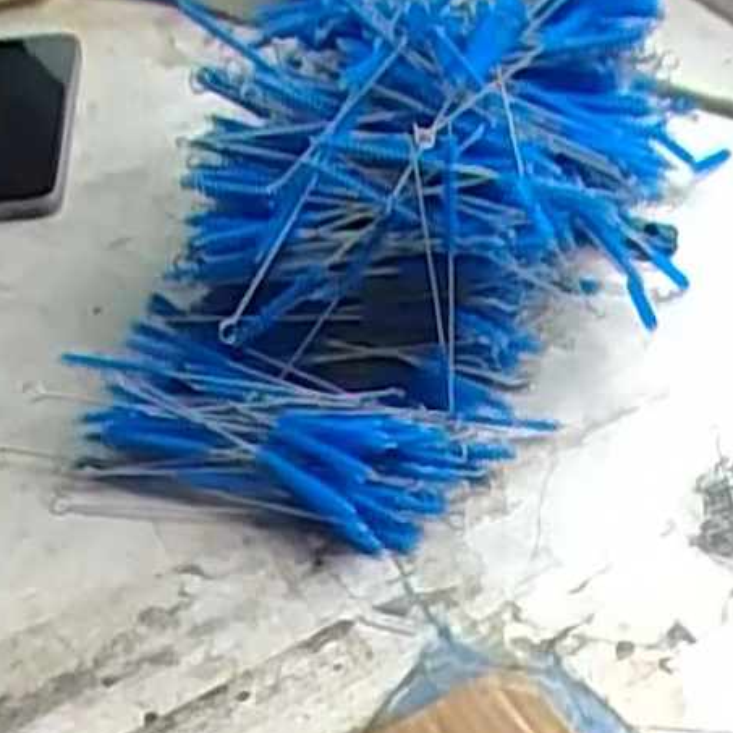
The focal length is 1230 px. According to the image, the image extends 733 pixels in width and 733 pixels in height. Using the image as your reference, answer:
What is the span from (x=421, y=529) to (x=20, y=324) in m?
0.224

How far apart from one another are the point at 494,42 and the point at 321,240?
10.9 cm

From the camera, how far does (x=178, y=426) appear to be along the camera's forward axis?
49.0cm

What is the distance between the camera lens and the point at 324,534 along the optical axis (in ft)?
1.537

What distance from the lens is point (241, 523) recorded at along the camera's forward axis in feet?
1.579

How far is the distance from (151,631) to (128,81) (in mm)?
400

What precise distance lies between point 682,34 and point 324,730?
515mm

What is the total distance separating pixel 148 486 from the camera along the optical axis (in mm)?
494

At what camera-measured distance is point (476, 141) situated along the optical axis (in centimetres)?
46.7

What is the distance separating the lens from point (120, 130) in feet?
2.337

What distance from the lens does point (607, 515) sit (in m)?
0.472

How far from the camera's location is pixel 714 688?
412mm

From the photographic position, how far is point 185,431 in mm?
489

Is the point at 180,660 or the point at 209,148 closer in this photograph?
the point at 180,660

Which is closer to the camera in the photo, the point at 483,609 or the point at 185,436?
the point at 483,609

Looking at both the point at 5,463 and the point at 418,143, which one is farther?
the point at 5,463

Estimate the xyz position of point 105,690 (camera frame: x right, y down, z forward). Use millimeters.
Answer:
(-90, 113, 432)

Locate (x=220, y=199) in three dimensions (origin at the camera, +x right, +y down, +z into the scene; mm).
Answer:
(-57, -66, 507)

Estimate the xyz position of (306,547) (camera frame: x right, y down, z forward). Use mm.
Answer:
(-23, 69, 470)

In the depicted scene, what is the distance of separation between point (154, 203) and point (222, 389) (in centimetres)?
16.6

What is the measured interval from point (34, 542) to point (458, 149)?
220 millimetres

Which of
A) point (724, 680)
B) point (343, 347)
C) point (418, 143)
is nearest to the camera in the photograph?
point (724, 680)

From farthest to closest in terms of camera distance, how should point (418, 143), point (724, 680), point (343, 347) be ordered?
point (343, 347), point (418, 143), point (724, 680)
